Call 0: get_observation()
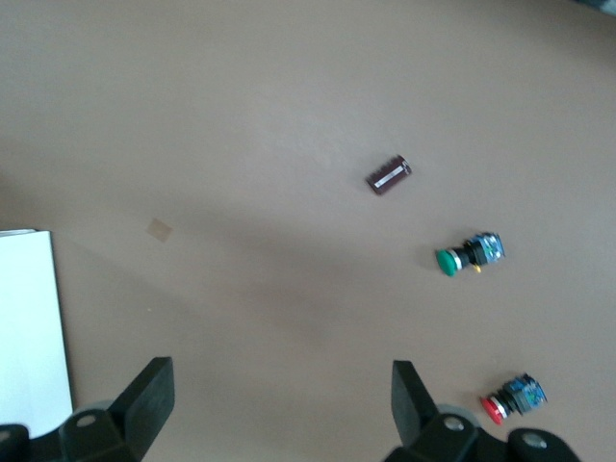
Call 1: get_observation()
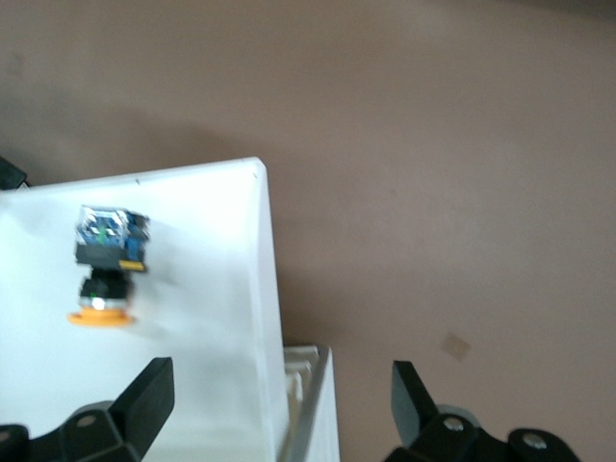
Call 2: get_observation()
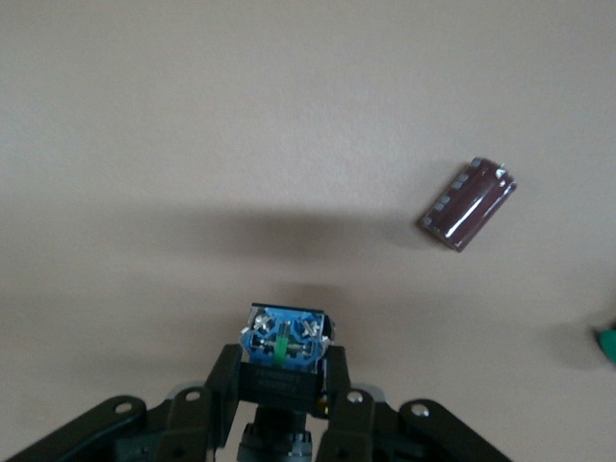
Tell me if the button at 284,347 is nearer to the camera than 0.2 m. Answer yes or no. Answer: yes
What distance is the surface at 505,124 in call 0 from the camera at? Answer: The camera is 0.489 m from the surface at 505,124 in call 0.
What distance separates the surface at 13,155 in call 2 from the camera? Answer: 0.237 m, roughly.
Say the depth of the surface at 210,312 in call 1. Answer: About 0.265 m.
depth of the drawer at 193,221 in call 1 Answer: Around 0.268 m.
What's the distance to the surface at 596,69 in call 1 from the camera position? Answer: Somewhere near 0.433 m.
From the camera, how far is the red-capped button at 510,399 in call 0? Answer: I'd say 0.519 m.
